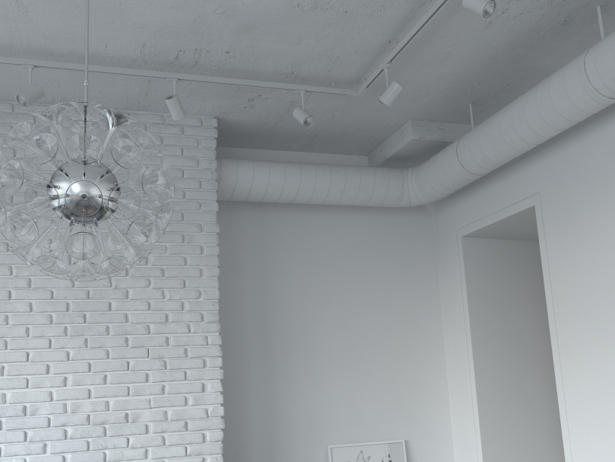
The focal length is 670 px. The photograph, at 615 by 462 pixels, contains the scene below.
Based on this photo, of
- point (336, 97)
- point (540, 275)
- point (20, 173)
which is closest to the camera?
point (20, 173)

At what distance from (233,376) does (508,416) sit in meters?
2.13

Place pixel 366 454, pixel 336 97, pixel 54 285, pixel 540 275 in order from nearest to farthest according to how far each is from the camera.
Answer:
pixel 54 285 → pixel 336 97 → pixel 366 454 → pixel 540 275

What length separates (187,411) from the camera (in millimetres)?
4251

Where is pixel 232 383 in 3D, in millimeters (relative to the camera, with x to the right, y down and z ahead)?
(-559, 1129, 4968)

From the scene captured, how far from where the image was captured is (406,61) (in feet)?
13.5

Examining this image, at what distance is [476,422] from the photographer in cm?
511

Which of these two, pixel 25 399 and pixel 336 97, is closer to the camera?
pixel 25 399

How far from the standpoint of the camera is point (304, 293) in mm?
5305

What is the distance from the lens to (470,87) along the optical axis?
4.52m

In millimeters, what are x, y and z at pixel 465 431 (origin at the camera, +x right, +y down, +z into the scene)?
(1238, 1572, 5240)

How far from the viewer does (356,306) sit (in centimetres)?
542

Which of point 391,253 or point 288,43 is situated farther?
point 391,253

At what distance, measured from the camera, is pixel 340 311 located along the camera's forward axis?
5361mm

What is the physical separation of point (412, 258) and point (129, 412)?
2660 millimetres

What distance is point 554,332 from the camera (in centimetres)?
429

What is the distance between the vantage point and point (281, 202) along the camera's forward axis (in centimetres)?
510

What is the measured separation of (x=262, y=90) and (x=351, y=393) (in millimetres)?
2421

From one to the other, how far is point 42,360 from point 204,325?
1004 mm

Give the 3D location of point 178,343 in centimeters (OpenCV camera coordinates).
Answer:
(-84, 73, 433)

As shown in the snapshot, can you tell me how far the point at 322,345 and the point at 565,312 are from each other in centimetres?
187

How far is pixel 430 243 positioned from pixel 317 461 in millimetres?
2038
